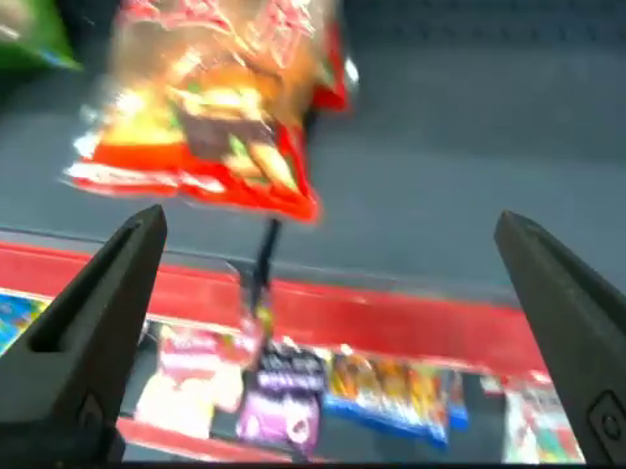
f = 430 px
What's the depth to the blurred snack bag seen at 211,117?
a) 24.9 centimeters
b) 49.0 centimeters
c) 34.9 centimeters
a)
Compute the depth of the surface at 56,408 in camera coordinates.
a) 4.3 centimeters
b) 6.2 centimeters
b)
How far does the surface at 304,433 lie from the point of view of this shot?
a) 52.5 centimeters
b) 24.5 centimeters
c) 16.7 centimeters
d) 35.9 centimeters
a)
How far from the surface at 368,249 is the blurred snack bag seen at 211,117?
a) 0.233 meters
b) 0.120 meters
b)
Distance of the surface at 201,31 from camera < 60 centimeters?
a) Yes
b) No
a)
